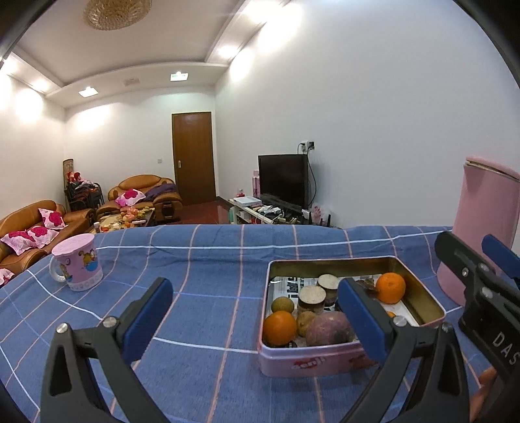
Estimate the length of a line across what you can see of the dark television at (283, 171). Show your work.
Physical span ≈ 42.7 cm
Edge pixels: (283, 154), (284, 201)
Span in pixels = √((284 - 283)² + (201 - 154)²) = 47 px
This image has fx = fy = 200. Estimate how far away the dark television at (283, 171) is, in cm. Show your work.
Depth = focal length · physical span / span in pixels = 200 · 42.7 / 47 = 181.7 cm
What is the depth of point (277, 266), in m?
0.273
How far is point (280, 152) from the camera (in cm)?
199.0
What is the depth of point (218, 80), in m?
3.468
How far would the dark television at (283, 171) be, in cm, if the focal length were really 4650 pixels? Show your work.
Depth = focal length · physical span / span in pixels = 4650 · 42.7 / 47 = 4224.6 cm
